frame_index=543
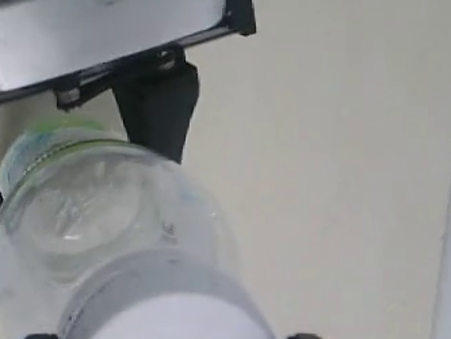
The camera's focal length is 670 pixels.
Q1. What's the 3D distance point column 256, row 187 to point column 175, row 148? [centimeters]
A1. 15.3 cm.

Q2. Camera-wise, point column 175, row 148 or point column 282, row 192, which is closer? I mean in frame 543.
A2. Point column 175, row 148.

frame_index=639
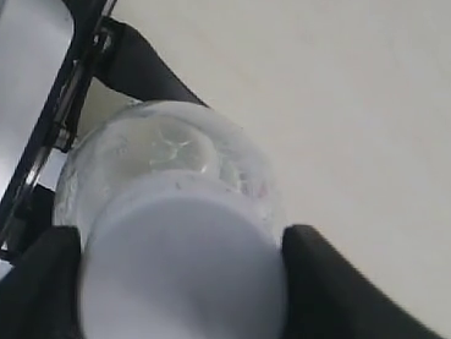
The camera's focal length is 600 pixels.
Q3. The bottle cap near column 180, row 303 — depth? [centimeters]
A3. 9.7 cm.

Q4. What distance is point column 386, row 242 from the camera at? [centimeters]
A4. 36.6 cm.

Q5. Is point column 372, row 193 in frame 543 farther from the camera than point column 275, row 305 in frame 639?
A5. Yes.

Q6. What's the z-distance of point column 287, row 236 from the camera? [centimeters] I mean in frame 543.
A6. 40.8 cm.

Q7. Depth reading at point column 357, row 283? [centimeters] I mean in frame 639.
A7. 9.4 cm.

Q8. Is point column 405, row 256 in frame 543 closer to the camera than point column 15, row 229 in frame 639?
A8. No.

